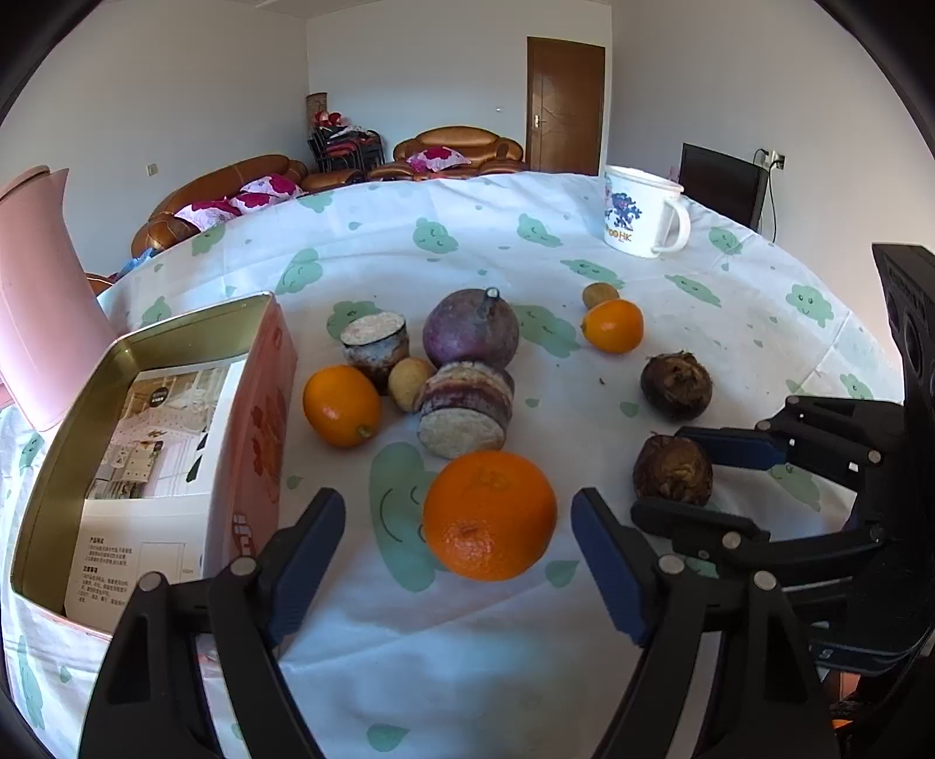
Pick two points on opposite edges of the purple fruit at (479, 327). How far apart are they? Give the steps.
Actual span ~ 4.8 cm
Edge pixels: (424, 326), (518, 328)
Span in the image = sqrt((518 - 424)**2 + (328 - 326)**2) = 94 px
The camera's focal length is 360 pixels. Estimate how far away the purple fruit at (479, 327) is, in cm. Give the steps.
Distance = focal length * actual span / span in the image = 360 * 4.8 / 94 = 18.4 cm
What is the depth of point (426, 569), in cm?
12.2
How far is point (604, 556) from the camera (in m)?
0.084
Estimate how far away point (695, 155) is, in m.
1.206
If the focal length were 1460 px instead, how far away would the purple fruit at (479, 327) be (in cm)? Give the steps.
Distance = focal length * actual span / span in the image = 1460 * 4.8 / 94 = 74.6 cm
